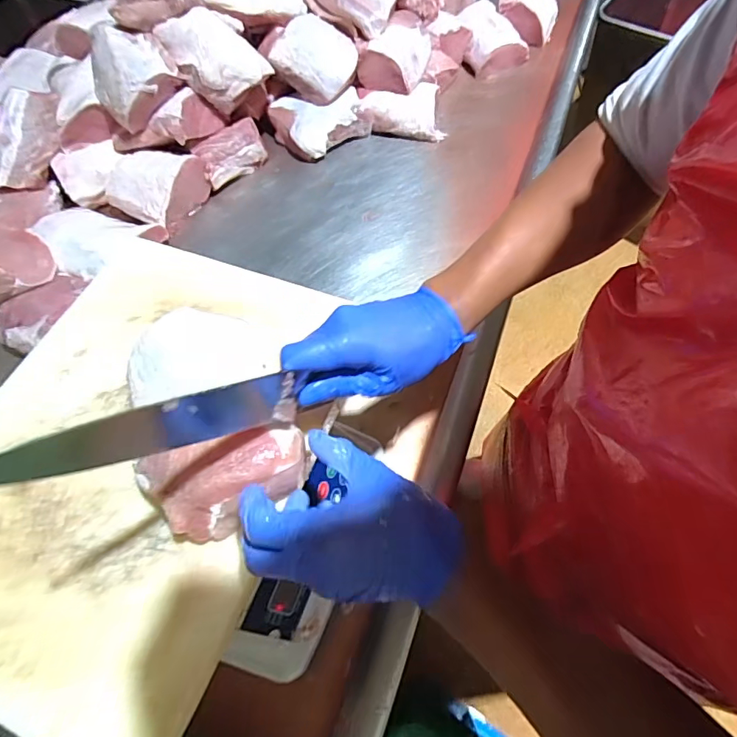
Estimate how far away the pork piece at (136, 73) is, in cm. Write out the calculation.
Endpoints: (93, 31), (158, 109)
True size ≈ 15.6 cm
Apparent size = √((158 - 93)² + (109 - 31)²) = 102 px
Focal length ≈ 480 px
Distance from the camera = focal length · true size / apparent size = 480 · 15.6 / 102 = 73.4 cm
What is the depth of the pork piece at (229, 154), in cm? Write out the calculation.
Endpoints: (204, 172), (262, 139)
True size ≈ 11.1 cm
Apparent size = √((262 - 204)² + (172 - 139)²) = 67 px
Distance from the camera = focal length · true size / apparent size = 480 · 11.1 / 67 = 79.5 cm
